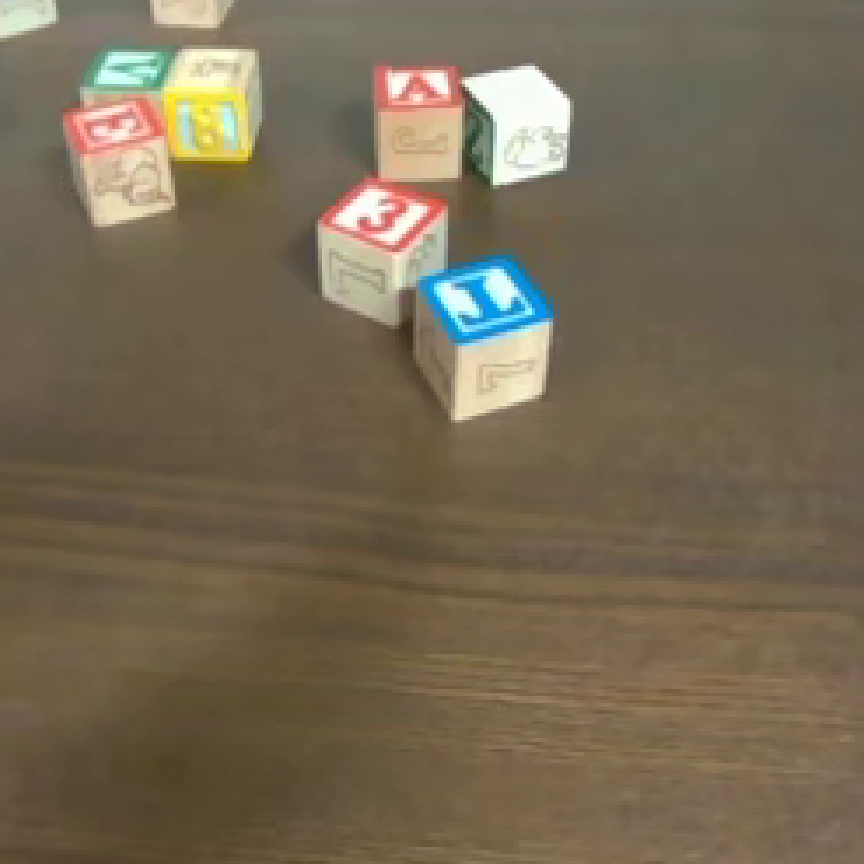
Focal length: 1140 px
Edge to edge, the blue-faced cube at 480,309 spans 0.040 metres.
The physical width of the yellow-faced cube at 218,117 comes out to 0.034 metres.
